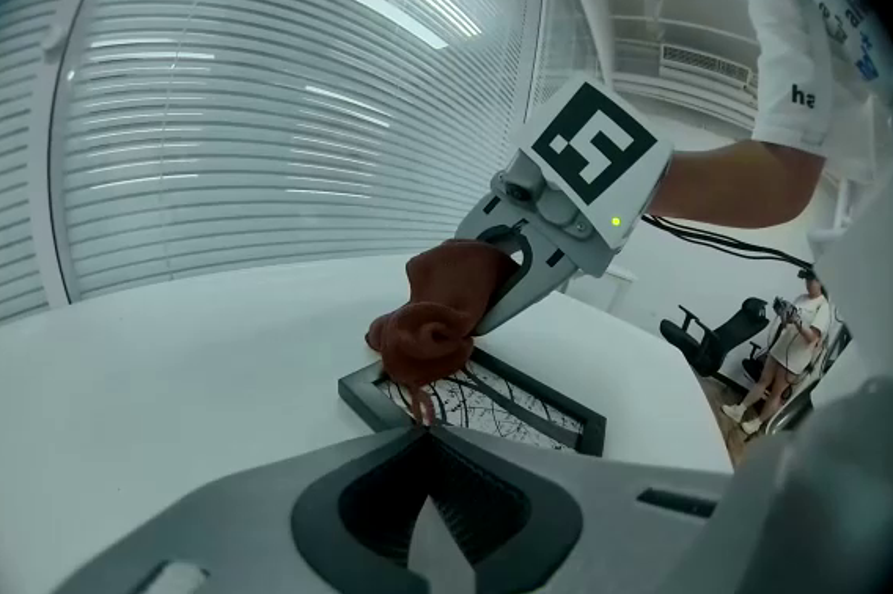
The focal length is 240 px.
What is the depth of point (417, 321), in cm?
16.1
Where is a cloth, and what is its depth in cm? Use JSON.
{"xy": [423, 341], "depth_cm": 15.8}
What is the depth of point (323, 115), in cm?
29.0
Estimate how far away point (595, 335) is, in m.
0.308
